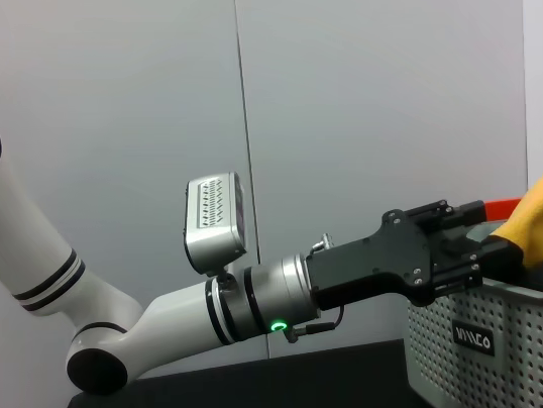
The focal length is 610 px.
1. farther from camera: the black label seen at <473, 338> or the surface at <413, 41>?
the surface at <413, 41>
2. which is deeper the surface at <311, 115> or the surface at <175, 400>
the surface at <311, 115>
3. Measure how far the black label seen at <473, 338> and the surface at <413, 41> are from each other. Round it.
47 cm
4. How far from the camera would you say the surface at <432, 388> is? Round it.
64 cm
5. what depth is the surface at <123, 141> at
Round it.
81 cm
